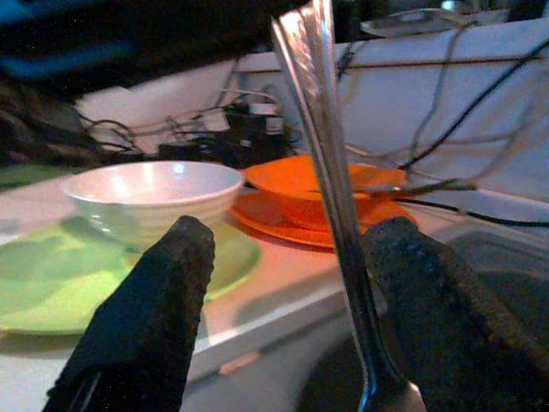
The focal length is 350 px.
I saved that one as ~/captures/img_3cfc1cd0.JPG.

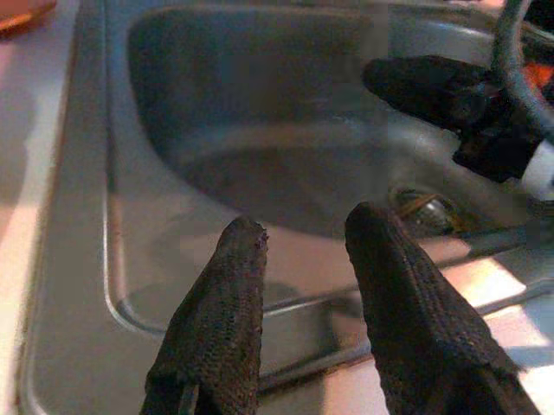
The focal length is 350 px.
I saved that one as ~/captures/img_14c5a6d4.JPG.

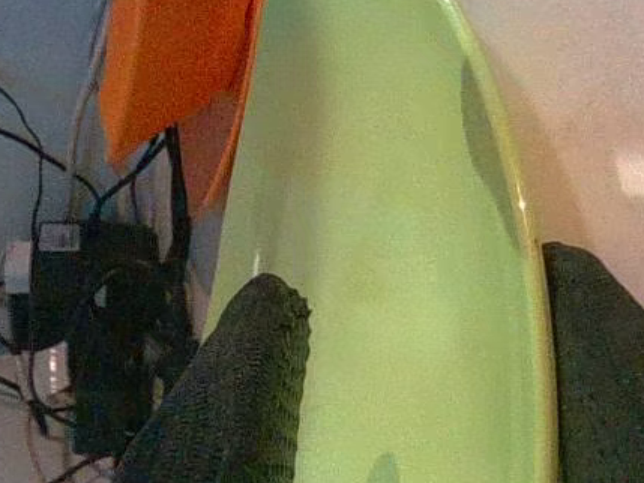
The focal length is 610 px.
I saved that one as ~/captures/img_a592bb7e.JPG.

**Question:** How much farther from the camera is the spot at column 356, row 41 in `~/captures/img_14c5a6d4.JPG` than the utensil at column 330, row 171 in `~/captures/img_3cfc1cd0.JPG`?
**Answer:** 35.6 cm

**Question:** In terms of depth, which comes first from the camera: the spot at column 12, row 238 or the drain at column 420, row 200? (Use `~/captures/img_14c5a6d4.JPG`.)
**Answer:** The spot at column 12, row 238

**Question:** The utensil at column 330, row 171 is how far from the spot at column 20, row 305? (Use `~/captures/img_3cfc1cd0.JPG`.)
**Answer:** 25.7 cm

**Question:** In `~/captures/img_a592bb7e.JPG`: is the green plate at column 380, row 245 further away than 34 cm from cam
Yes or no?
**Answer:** No

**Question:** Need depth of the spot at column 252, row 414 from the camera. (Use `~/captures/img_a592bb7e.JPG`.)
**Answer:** 7.0 cm

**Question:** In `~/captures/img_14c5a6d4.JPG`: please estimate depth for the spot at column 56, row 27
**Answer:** 26.2 cm

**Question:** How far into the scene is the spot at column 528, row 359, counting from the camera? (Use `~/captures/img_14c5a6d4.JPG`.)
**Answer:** 11.6 cm

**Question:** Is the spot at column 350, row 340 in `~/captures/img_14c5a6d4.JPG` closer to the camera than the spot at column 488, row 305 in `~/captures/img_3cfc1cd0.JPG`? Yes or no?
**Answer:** No

